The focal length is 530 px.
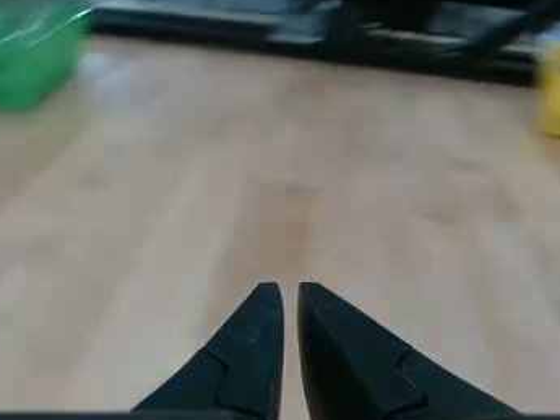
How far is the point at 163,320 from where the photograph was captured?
0.25m

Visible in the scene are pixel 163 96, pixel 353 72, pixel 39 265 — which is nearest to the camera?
pixel 39 265

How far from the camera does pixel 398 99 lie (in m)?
0.53

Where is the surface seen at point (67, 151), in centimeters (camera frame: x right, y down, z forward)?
(-15.8, -4.4, 37.9)

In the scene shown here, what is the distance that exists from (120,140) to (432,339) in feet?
0.88

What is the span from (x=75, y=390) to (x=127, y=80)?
36.2 centimetres

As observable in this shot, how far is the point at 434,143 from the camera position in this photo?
0.46 metres

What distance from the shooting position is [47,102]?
1.460 feet

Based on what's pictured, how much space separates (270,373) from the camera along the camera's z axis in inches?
2.68

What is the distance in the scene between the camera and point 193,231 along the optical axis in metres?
0.32

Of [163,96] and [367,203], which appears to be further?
[163,96]

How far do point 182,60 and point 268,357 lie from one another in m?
0.54

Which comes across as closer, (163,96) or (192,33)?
(163,96)

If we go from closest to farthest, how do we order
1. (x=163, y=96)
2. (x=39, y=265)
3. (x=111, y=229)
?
1. (x=39, y=265)
2. (x=111, y=229)
3. (x=163, y=96)

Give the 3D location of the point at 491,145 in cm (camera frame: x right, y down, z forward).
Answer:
(18.0, -5.6, 46.6)

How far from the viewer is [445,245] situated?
13.18 inches

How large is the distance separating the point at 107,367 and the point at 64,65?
1.129ft

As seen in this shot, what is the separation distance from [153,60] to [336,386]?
21.21 inches

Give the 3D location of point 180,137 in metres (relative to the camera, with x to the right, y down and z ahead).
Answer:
(-0.080, -0.059, 0.419)

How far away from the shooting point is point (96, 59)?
551mm

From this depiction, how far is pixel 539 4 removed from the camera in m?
0.57

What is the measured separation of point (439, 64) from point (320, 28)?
0.460 ft

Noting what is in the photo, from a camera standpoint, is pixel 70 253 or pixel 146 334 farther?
pixel 70 253
